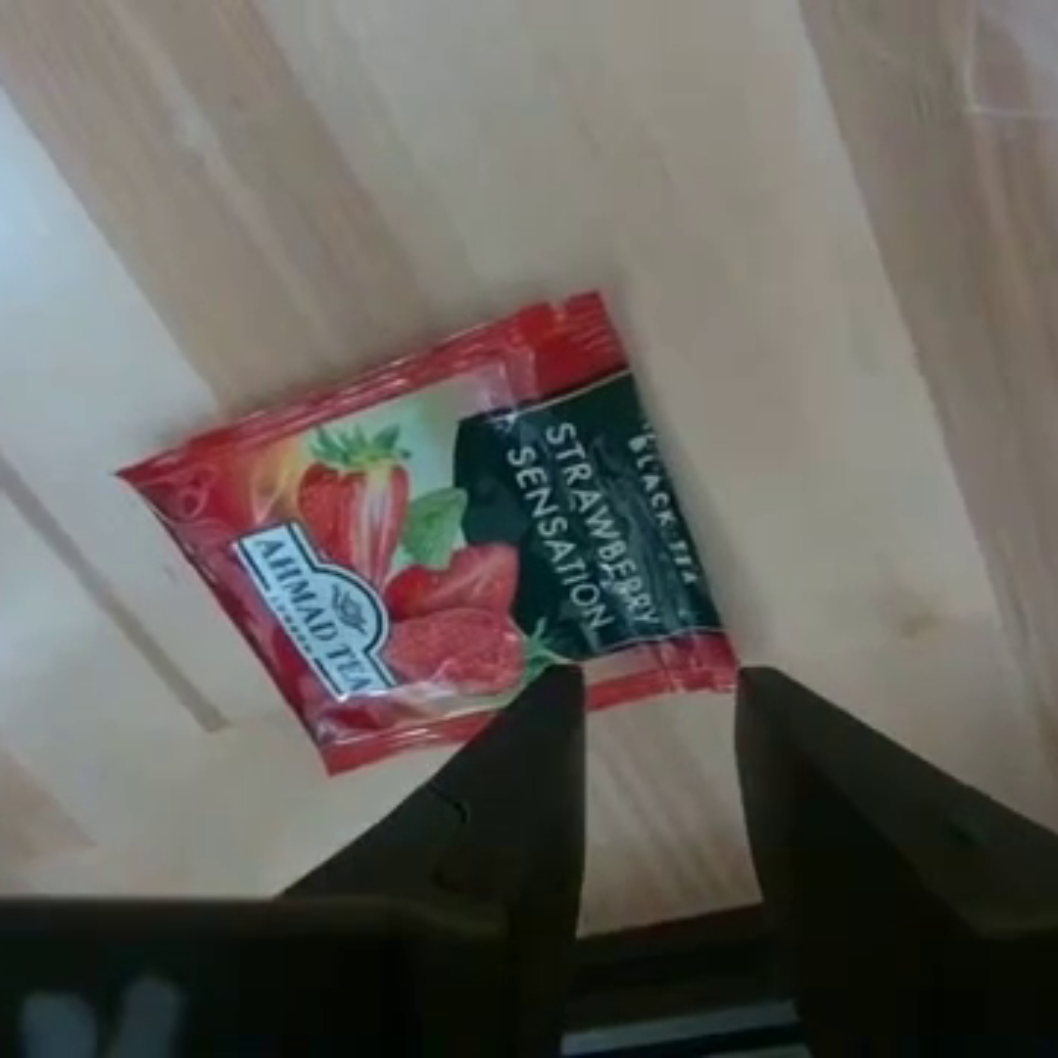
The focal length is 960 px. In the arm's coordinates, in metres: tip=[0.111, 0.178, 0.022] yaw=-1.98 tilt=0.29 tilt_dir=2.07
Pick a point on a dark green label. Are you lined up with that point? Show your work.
Dark green label: pixel (609, 542)
Where the gripper would land: (685, 543)
Offset right in the image: about -0.010 m
Offset up in the image: about -0.001 m
Image right, in the arm's axes = (cos(yaw), sin(yaw)) = (cos(-1.98), sin(-1.98)) = (-0.398, -0.917)
Image up, in the arm's axes = (-sin(yaw), cos(yaw)) = (0.917, -0.398)
Move = offset right * image right + offset up * image up = -0.010 * (-0.398, -0.917) + (-0.001) * (0.917, -0.398) = (0.003, 0.010) m
Goal = tip + move = (0.111, 0.178) + (0.003, 0.010) = (0.114, 0.188) m
Distance to move = sqrt(0.003^2 + 0.010^2) = 0.010 m
Lined up (within 0.02 m)? 0.010 < 0.02, so yes
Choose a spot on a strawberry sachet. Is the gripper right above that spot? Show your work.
Strawberry sachet: pixel (436, 530)
Where the gripper would land: (685, 543)
Offset right in the image: about -0.036 m
Offset up in the image: about -0.002 m
Image right, in the arm's axes = (cos(yaw), sin(yaw)) = (cos(-1.98), sin(-1.98)) = (-0.398, -0.917)
Image up, in the arm's axes = (-sin(yaw), cos(yaw)) = (0.917, -0.398)
Move = offset right * image right + offset up * image up = -0.036 * (-0.398, -0.917) + (-0.002) * (0.917, -0.398) = (0.012, 0.034) m
Goal = tip + move = (0.111, 0.178) + (0.012, 0.034) = (0.123, 0.212) m
Distance to move = sqrt(0.012^2 + 0.034^2) = 0.036 m
Lined up (within 0.02 m)? 0.036 >= 0.02, so no
